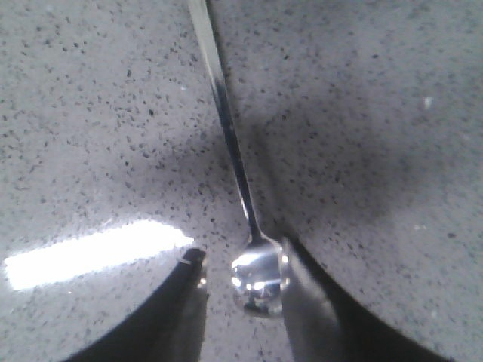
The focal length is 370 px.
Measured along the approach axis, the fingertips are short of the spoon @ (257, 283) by 61 mm.
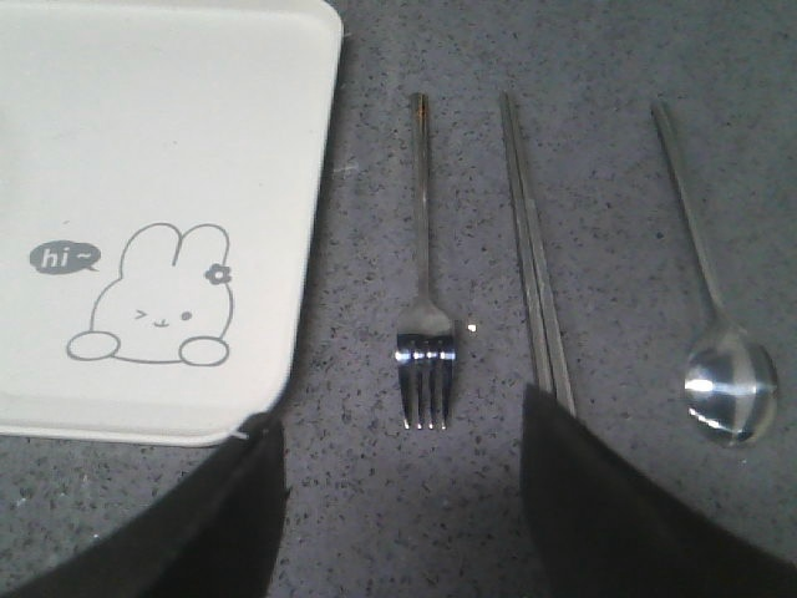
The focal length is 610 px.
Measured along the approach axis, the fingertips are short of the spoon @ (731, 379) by 125 mm.
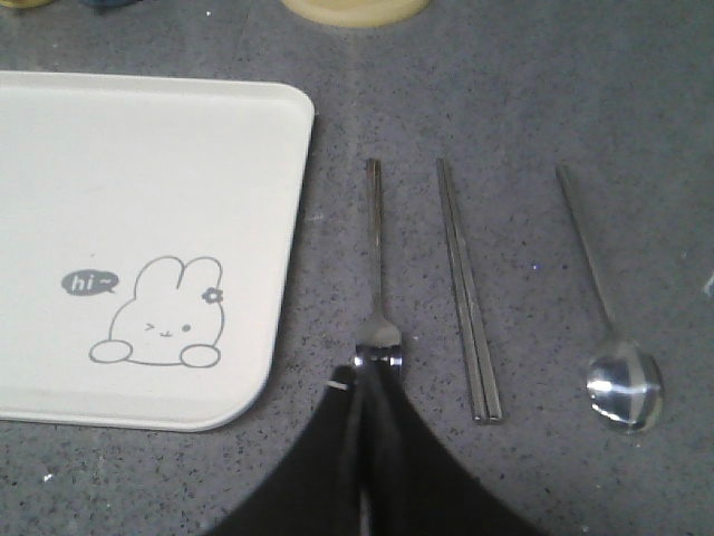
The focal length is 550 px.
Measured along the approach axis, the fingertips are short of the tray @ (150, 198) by 250 mm.
